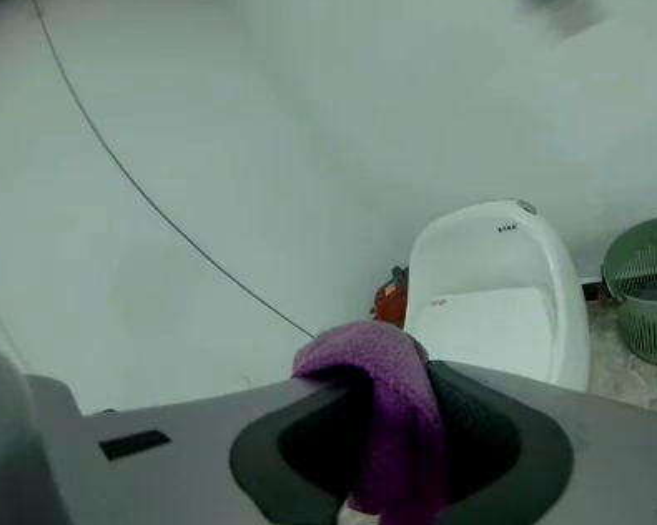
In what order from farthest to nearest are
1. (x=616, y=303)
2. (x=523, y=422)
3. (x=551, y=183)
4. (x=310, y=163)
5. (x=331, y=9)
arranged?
(x=310, y=163), (x=331, y=9), (x=551, y=183), (x=616, y=303), (x=523, y=422)

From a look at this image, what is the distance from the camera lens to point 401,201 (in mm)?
1041

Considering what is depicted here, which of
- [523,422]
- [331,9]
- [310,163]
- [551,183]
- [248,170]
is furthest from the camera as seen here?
[310,163]

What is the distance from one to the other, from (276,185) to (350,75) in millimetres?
529

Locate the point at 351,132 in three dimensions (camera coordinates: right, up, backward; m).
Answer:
(0.077, 0.549, -0.984)

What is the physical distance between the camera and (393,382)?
0.307 ft

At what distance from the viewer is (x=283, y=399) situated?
0.079 m

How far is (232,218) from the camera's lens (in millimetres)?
969

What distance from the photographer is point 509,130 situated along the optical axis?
1.781 feet

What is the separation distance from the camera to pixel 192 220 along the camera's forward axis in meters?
0.906

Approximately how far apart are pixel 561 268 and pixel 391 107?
759 mm

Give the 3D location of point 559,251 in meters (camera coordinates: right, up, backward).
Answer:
(0.462, 0.011, -0.372)

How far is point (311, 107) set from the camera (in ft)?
3.441

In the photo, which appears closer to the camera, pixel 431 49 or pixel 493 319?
pixel 493 319

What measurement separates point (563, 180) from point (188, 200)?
1.263 meters

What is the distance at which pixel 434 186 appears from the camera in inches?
34.23

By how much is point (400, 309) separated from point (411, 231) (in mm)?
416

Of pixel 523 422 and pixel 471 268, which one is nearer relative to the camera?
pixel 523 422

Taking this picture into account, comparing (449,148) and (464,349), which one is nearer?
(464,349)

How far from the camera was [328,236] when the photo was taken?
113.2 centimetres

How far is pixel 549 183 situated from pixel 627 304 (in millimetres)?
427

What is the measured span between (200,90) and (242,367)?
111.3 cm

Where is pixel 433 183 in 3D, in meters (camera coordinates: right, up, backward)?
(0.390, 0.302, -0.867)
